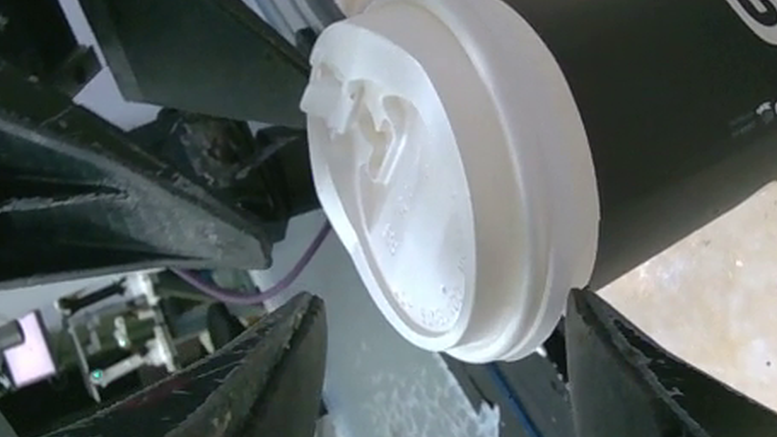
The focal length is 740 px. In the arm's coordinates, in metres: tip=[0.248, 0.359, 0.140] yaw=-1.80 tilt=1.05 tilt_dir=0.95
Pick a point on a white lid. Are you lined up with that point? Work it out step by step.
White lid: pixel (446, 132)
Spot straight below the gripper: (445, 303)
Offset right in the picture ≈ -0.002 m
Offset up in the picture ≈ 0.036 m
Picture right, in the arm's axes = (cos(yaw), sin(yaw)) = (cos(-1.80), sin(-1.80)) = (-0.227, -0.974)
Picture up, in the arm's axes = (-sin(yaw), cos(yaw)) = (0.974, -0.227)
Move = offset right × picture right + offset up × picture up = -0.002 × (-0.227, -0.974) + 0.036 × (0.974, -0.227) = (0.036, -0.006) m
New position = tip + move = (0.248, 0.359) + (0.036, -0.006) = (0.284, 0.353) m
Length of the move = √(0.036² + (-0.006)²) = 0.036 m
Lined up (within 0.02 m)? 0.036 ≥ 0.02, so no
